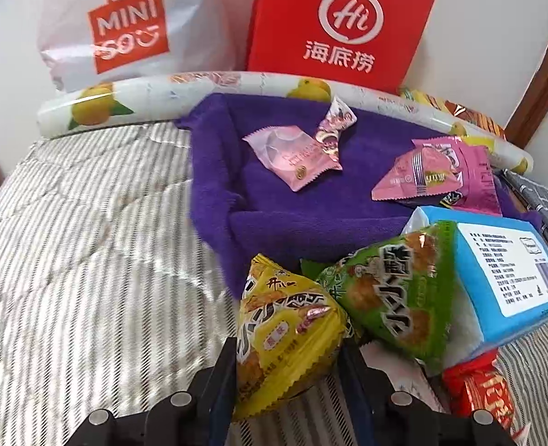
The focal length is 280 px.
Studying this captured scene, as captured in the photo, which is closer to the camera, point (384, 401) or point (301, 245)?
point (384, 401)

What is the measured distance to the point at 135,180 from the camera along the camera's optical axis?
0.725 feet

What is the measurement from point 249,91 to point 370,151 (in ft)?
0.495

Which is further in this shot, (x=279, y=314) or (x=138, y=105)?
(x=138, y=105)

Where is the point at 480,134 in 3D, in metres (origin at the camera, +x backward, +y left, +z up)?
(-0.377, -0.345, 0.170)

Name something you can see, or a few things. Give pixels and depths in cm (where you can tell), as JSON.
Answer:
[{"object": "red paper bag", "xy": [341, 22]}, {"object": "rolled fruit-print sheet", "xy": [120, 103], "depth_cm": 26.0}, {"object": "white Miniso bag", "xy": [125, 27]}, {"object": "yellow snack bag", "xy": [283, 336], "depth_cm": 9.8}, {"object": "purple towel", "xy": [286, 202], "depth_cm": 21.4}, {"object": "green snack bag", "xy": [392, 299], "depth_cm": 11.5}]

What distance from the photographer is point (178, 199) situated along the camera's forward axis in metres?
0.211

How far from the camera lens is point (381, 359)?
0.396ft

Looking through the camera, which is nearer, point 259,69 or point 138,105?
point 138,105

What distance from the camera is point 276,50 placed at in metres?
0.317

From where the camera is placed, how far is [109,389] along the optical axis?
0.105 metres

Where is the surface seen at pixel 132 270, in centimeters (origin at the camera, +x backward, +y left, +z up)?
(-15.9, 8.8, -2.7)

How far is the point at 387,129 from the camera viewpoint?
332mm

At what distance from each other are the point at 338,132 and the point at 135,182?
7.58 inches

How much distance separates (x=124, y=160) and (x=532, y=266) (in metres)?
0.351

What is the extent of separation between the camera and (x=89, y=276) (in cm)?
15.0

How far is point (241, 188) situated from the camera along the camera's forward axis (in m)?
0.214

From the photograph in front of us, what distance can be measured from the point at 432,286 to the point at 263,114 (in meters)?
0.255
